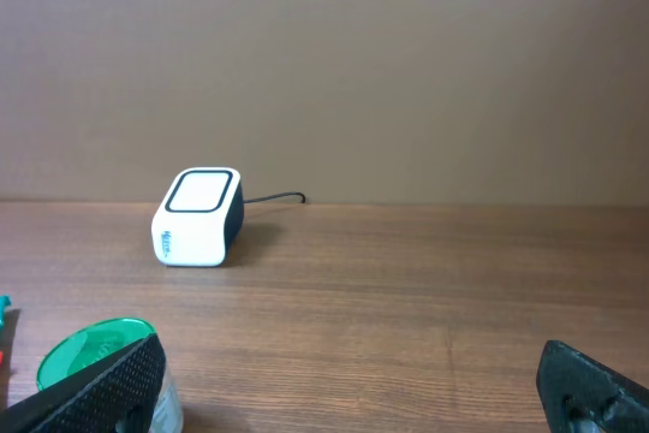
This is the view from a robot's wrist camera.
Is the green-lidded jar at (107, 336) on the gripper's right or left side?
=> left
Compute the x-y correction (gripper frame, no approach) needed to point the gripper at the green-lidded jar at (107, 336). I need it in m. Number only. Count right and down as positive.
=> (-0.159, 0.104)
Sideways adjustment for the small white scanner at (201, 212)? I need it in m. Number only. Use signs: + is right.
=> -0.184
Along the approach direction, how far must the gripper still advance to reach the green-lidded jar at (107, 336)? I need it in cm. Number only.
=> 12.2
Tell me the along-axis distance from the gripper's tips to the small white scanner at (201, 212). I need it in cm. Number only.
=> 35.7
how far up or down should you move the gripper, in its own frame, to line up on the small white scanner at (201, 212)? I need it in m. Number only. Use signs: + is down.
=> 0.121
